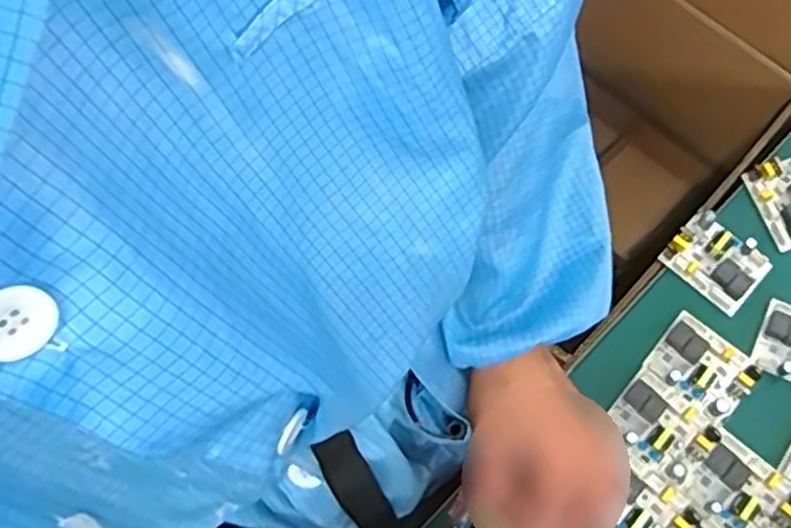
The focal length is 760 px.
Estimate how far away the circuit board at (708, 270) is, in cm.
66.9
